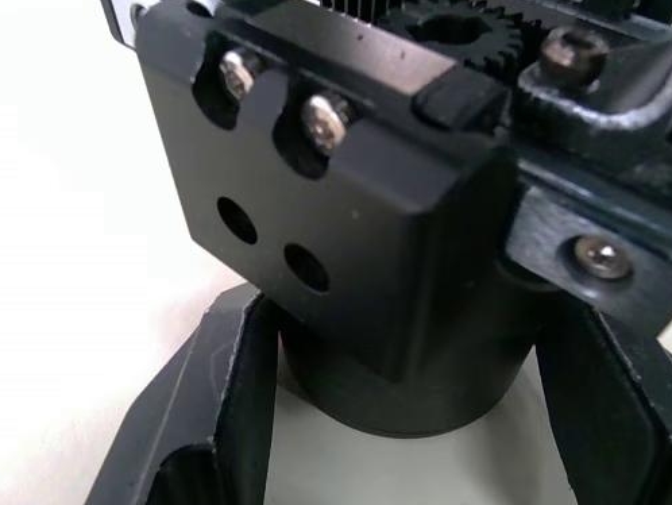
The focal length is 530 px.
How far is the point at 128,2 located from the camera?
0.229ft

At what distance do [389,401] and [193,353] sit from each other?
2.9 cm

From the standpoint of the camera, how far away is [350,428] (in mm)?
93

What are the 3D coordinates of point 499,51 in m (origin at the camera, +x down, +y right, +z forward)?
(-0.022, 0.018, 0.058)

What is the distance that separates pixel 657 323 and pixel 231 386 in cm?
4.7

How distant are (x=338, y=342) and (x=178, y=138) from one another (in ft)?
0.098

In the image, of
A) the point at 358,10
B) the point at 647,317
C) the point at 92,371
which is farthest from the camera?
the point at 92,371

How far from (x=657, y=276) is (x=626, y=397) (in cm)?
2.2

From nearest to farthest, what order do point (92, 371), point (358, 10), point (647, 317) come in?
point (647, 317) → point (358, 10) → point (92, 371)

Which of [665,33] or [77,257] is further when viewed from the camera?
[77,257]

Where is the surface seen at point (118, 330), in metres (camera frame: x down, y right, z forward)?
(0.015, -0.042, 0.105)

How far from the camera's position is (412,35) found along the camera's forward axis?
63mm

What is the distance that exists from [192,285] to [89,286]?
21 millimetres

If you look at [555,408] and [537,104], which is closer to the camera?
[537,104]

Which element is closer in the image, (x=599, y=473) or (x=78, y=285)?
(x=599, y=473)

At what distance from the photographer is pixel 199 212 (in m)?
0.066

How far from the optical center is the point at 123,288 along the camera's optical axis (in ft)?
0.365

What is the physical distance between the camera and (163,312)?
10.7 centimetres

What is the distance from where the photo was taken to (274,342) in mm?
81

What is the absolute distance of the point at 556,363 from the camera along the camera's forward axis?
7.7 cm

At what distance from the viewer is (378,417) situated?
3.33 inches

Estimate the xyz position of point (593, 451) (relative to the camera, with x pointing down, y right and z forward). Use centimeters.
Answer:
(2.6, 3.4, 6.8)

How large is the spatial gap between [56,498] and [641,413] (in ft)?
0.283
